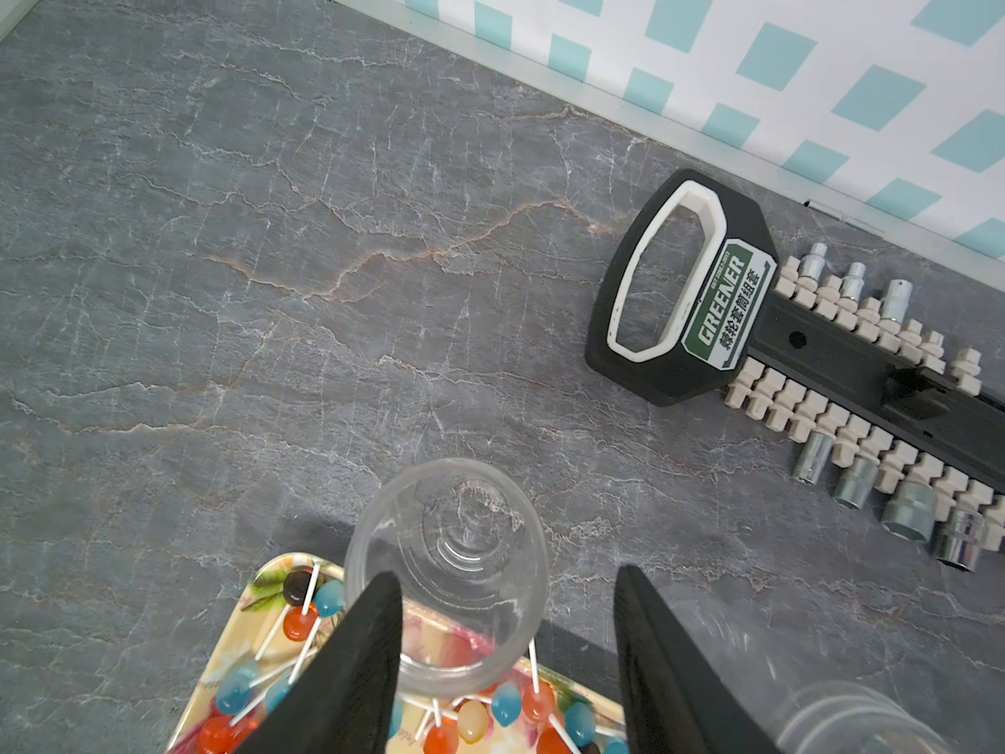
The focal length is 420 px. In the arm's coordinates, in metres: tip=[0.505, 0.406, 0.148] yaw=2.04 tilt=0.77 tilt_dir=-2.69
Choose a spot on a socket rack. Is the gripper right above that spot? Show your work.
Socket rack: pixel (822, 367)
Where the gripper would land: (499, 551)
Gap right in the image ≈ 0.174 m
Gap up in the image ≈ 0.090 m
Image right, in the arm's axes = (cos(yaw), sin(yaw)) = (cos(2.04), sin(2.04)) = (-0.452, 0.892)
Image up, in the arm's axes = (-sin(yaw), cos(yaw)) = (-0.892, -0.452)
Move = gap right × image right + gap up × image up = 0.174 × (-0.452, 0.892) + 0.090 × (-0.892, -0.452) = (-0.159, 0.115) m
Target = tip + move = (0.505, 0.406) + (-0.159, 0.115) = (0.346, 0.521) m
Distance to move = √((-0.159)² + 0.115²) = 0.196 m
Lined up (within 0.02 m)? 0.196 ≥ 0.02, so no
